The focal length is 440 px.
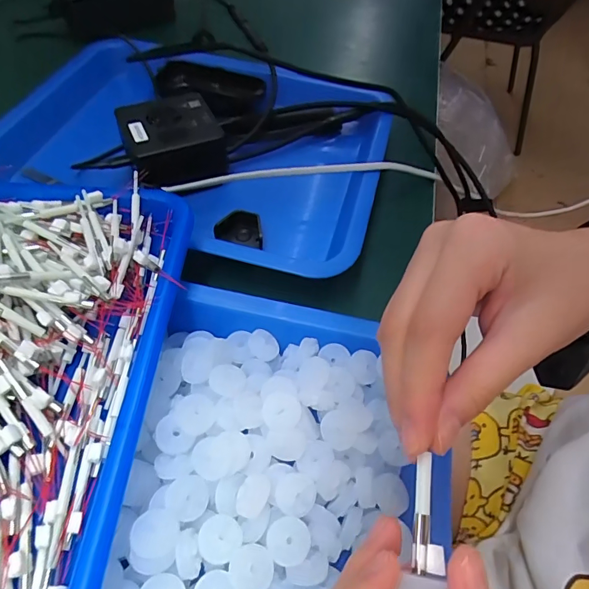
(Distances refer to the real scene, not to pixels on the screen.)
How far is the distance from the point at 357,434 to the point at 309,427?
1.06 inches

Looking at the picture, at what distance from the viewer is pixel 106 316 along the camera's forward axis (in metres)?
0.248

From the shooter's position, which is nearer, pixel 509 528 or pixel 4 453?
pixel 4 453

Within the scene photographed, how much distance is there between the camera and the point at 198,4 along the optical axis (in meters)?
0.527

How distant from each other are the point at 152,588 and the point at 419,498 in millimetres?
126

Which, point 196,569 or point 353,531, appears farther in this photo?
point 353,531

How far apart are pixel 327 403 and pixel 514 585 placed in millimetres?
277

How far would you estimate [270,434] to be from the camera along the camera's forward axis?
0.237 meters

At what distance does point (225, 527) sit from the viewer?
8.37 inches

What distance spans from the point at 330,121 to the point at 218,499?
351mm

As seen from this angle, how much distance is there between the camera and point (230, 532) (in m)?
0.211

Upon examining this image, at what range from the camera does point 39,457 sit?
0.209 metres

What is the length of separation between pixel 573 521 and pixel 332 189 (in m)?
0.329

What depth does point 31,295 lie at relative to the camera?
0.234 metres

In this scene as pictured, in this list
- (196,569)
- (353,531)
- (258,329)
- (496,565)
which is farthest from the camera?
(496,565)

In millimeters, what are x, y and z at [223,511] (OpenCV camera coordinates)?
(-35, 108, 217)

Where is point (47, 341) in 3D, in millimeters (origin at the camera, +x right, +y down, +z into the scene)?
(-134, 26, 237)

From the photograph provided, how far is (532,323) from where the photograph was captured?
0.560ft

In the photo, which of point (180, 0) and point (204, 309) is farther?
point (180, 0)

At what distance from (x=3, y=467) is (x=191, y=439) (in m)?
0.086

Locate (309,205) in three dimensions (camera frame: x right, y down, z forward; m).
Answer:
(0.014, -0.080, 0.393)

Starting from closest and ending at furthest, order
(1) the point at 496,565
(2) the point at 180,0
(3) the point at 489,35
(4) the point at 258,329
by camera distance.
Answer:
1. (4) the point at 258,329
2. (1) the point at 496,565
3. (2) the point at 180,0
4. (3) the point at 489,35

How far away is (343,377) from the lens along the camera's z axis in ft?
0.869
